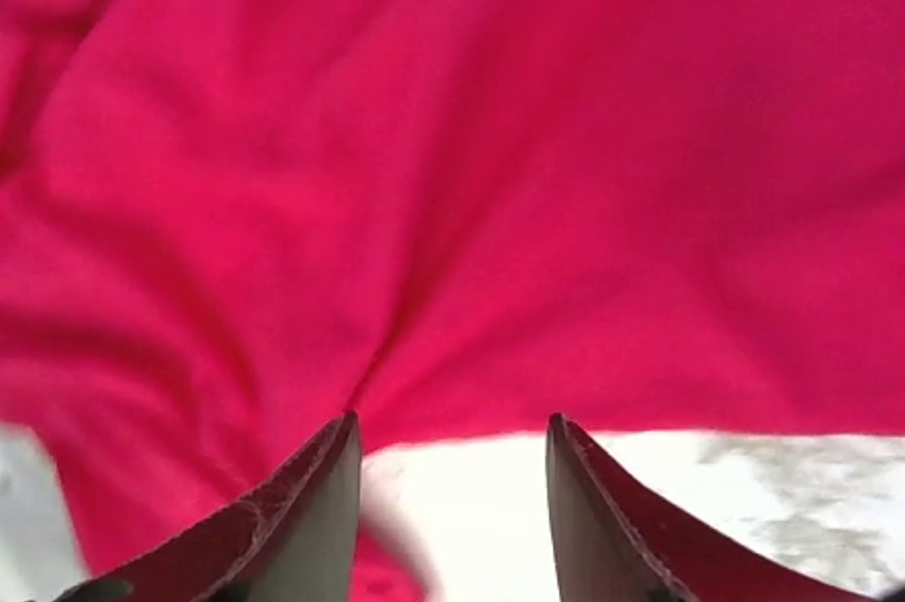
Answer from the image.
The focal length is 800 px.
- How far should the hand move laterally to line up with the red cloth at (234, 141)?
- 6.7 cm to the left
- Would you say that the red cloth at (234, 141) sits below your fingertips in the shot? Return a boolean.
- false
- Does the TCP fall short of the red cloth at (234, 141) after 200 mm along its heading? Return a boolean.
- false
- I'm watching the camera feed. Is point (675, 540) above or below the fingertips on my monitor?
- below
